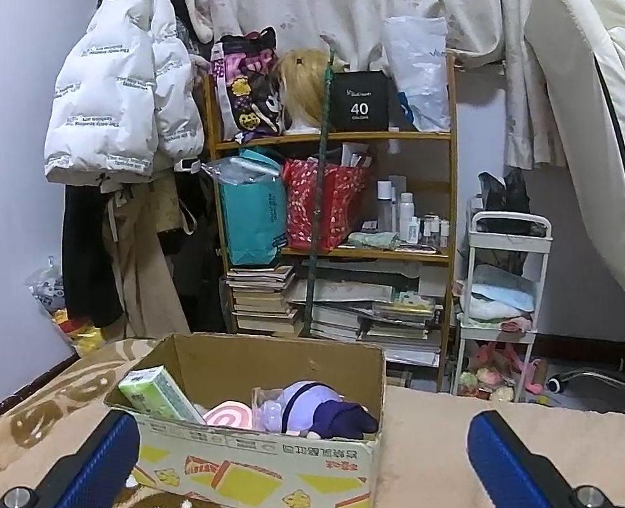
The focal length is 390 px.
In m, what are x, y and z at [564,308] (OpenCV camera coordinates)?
(0.902, 0.169, 1.186)

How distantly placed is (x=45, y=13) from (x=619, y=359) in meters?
2.484

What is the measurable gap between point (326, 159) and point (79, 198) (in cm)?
73.4

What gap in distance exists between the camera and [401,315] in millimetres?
1113

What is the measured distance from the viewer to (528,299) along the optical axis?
2.919ft

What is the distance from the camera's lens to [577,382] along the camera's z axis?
1.006 metres

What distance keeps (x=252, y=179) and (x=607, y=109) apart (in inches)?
34.45

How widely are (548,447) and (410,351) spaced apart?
2.556 feet

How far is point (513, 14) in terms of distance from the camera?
34.82 inches

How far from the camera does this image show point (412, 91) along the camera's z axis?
3.113ft

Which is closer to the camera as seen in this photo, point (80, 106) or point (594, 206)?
point (594, 206)

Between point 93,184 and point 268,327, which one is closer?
point 93,184

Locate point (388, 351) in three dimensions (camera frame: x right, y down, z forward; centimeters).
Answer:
(23.0, 28.9, 114.0)

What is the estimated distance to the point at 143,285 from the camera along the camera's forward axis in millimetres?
1183

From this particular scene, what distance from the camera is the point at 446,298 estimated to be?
108.2cm

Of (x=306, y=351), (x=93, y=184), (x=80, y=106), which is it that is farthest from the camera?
(x=93, y=184)

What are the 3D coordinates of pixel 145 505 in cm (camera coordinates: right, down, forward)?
(-16.7, 24.5, 30.4)

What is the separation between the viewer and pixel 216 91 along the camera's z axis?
105.3 cm

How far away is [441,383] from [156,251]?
974mm

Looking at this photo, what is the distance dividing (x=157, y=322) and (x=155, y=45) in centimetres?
87.0

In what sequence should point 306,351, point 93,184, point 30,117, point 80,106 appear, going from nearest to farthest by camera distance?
point 306,351
point 80,106
point 93,184
point 30,117

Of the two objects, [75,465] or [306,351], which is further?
[306,351]

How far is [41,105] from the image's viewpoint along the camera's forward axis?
1.082 metres
